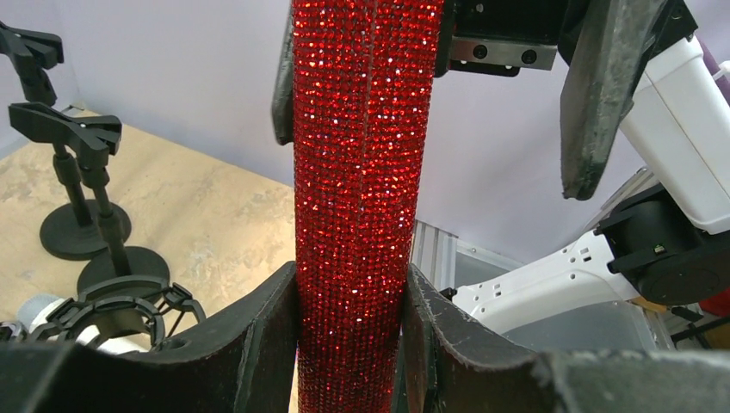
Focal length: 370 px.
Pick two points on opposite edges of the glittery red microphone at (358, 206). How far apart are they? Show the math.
Physical span ≈ 3.4 cm
Edges: (296, 206), (415, 206)
Apparent span = 415 - 296 = 119 px
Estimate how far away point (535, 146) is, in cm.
62.1
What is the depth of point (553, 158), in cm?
62.9
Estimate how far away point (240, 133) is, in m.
0.719
